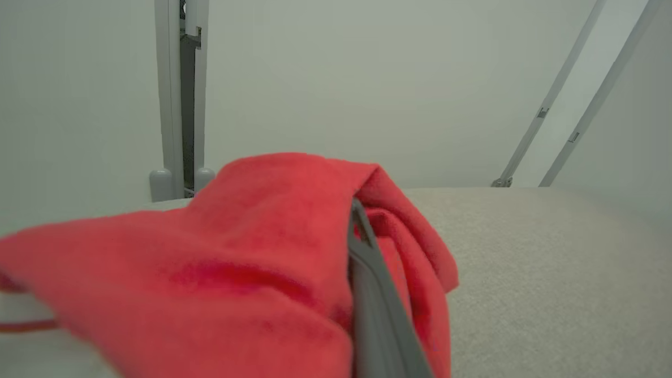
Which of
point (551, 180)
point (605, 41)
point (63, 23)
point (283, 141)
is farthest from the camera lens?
point (551, 180)

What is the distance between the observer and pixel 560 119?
0.875 m

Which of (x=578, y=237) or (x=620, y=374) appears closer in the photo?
(x=620, y=374)

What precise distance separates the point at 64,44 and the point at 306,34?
14.33 inches

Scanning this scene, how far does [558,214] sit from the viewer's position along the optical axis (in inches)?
17.52

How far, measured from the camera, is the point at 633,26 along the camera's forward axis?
0.675m

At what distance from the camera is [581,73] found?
2.648 ft

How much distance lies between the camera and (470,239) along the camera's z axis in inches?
12.14

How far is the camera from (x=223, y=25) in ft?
1.467

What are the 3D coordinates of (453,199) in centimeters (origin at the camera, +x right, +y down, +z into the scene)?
(17.5, 1.6, 41.0)

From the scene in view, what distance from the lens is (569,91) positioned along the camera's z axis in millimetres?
843

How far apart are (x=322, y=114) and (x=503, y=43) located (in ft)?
1.681

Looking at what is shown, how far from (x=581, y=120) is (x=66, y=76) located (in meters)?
1.231

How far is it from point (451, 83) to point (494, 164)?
0.438 meters

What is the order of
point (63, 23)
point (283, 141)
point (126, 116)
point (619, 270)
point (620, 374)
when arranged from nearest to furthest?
point (620, 374) < point (619, 270) < point (63, 23) < point (126, 116) < point (283, 141)

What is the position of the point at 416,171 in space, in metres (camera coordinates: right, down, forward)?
(0.242, -0.052, 0.833)

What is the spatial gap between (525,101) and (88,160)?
112.8cm

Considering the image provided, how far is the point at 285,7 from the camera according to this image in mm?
466

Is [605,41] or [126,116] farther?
[605,41]

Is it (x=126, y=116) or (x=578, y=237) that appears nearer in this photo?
(x=578, y=237)

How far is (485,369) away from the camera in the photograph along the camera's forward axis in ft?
0.575

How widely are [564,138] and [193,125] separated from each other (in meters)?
1.071

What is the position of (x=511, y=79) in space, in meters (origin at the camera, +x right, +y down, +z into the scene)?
(0.502, -0.315, 0.777)
